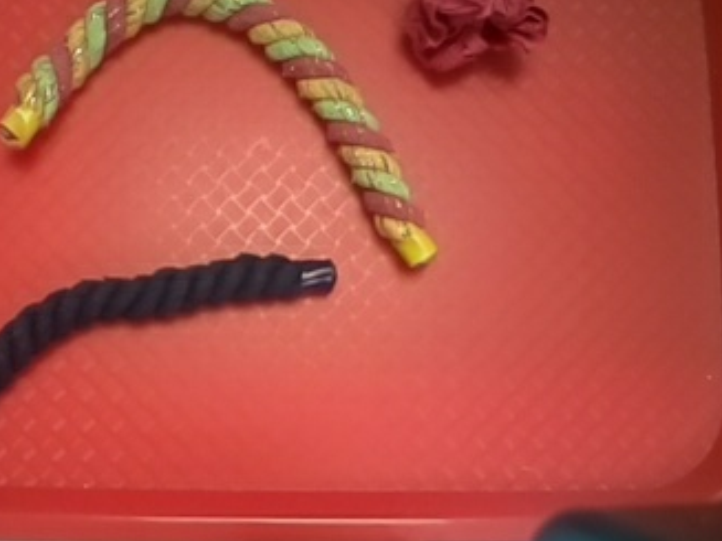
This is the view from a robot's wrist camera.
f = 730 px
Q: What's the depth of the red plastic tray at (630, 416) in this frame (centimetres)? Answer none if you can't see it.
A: about 30 centimeters
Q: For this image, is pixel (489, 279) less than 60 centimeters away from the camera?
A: yes
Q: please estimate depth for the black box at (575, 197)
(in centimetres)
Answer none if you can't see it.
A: none
